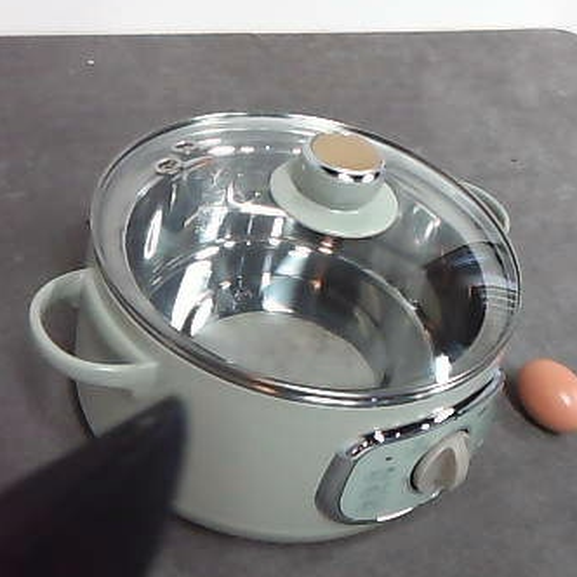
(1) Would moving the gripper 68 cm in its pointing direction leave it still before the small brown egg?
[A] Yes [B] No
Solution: [B] No
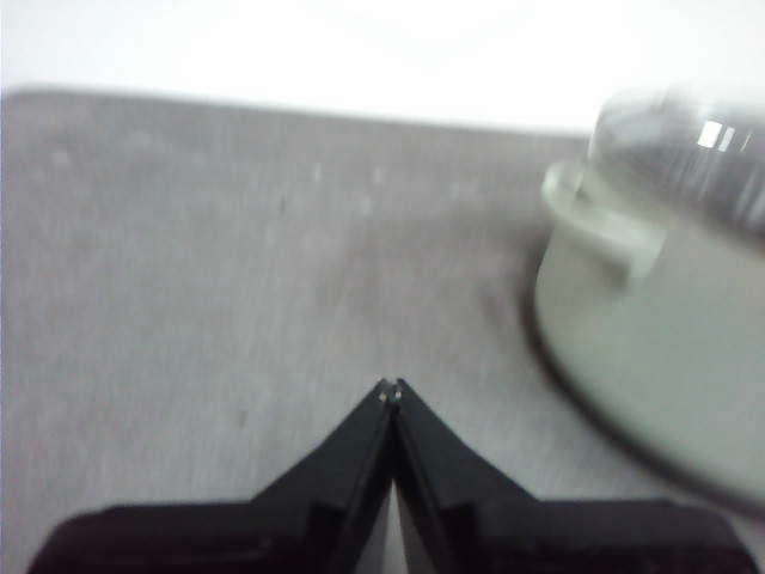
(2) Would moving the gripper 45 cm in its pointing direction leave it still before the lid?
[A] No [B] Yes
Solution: [A] No
